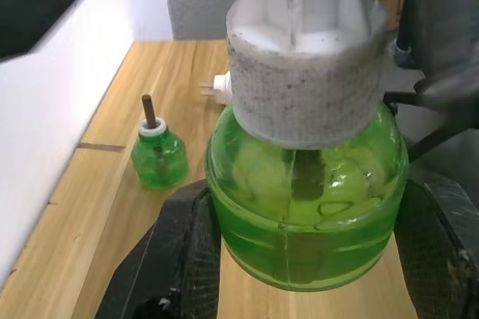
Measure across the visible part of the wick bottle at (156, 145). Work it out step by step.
Real size ~ 7.9 cm
Edge pixels: (148, 94), (164, 188)
Size in the image = sqrt((164 - 148)**2 + (188 - 94)**2) = 95 px
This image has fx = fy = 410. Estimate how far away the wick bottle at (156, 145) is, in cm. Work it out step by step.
Distance = focal length * real size / size in the image = 410 * 7.9 / 95 = 34.1 cm
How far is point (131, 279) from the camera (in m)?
0.07
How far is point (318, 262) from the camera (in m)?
0.08
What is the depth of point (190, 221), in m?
0.08
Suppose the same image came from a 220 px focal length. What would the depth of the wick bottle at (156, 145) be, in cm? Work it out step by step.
Distance = focal length * real size / size in the image = 220 * 7.9 / 95 = 18.3 cm
